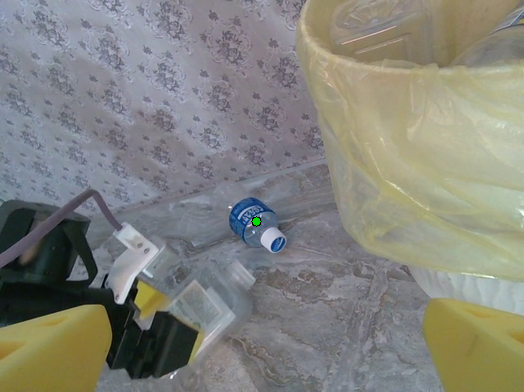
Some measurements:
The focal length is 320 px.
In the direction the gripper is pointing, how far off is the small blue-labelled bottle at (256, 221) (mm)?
332 mm ahead.
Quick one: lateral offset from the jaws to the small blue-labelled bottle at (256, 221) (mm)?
9 mm left.
